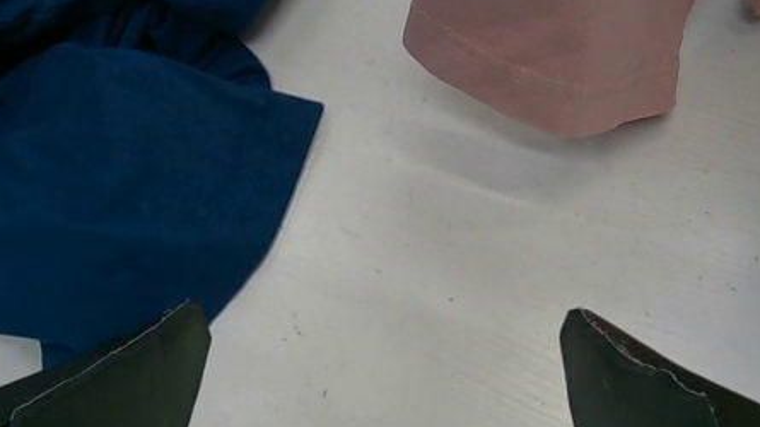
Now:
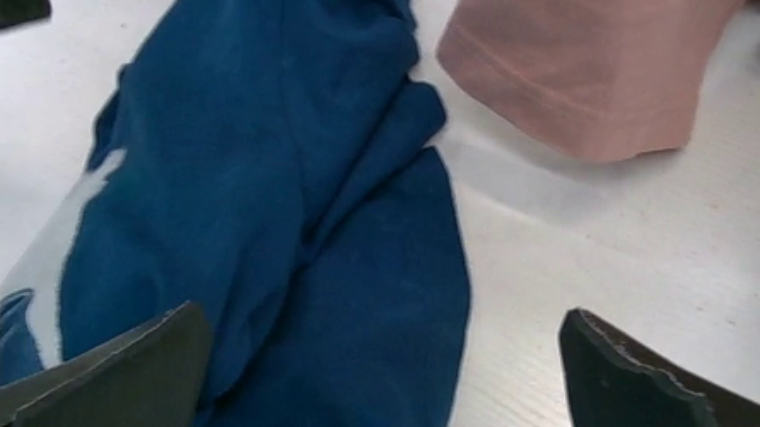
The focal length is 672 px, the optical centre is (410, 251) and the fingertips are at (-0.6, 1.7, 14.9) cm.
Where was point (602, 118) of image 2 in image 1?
[577, 91]
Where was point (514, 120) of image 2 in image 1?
[490, 102]
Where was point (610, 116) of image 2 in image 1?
[586, 88]
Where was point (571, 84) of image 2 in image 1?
[541, 58]
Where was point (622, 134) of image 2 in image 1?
[600, 105]
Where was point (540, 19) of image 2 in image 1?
out of view
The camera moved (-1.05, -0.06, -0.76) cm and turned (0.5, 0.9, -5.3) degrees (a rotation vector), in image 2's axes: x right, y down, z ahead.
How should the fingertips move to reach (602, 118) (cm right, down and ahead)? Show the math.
In image 1: (577, 91)
Lens distortion: small
Corrected for the turn = (577, 91) rotated by (-0.5, -0.9, 5.3) degrees = (579, 113)
Parallax in x = 579 - 602 = -23 px
Pixels from centre = 579 - 410 = 169 px
Depth = (focal length × move right - pixels from centre × move ahead) / parallax = (672 × (-1.05) - 169 × (-0.76)) / (-23) = (-705.6 - (-128.44)) / (-23) = -577.16 / (-23) = 25.1 cm
Right of the camera = (x - centre x) × depth / focal length = (602 - 410) × 25.1 / 672 = 7.2 cm
Down from the camera = (y - centre y) × depth / focal length = (118 - 251) × 25.1 / 672 = -5.0 cm
From the fingertips = (right, down, depth) - fingertips = (7.2, -5.0, 25.1) - (-0.6, 1.7, 14.9) = (7.8, -6.7, 10.2) cm
Between the fingers? no
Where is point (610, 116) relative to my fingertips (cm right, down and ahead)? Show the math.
In image 1: (586, 88)
Lens distortion: small
Corrected for the turn = (586, 88) rotated by (-0.5, -0.9, 5.3) degrees = (588, 111)
Parallax in x = 588 - 610 = -22 px
Pixels from centre = 588 - 410 = 178 px
Depth = (focal length × move right - pixels from centre × move ahead) / parallax = (672 × (-1.05) - 178 × (-0.76)) / (-22) = (-705.6 - (-135.28)) / (-22) = -570.32 / (-22) = 25.9 cm
Right of the camera = (x - centre x) × depth / focal length = (610 - 410) × 25.9 / 672 = 7.7 cm
Down from the camera = (y - centre y) × depth / focal length = (116 - 251) × 25.9 / 672 = -5.2 cm
From the fingertips = (right, down, depth) - fingertips = (7.7, -5.2, 25.9) - (-0.6, 1.7, 14.9) = (8.3, -6.9, 11.0) cm
Between the fingers? no
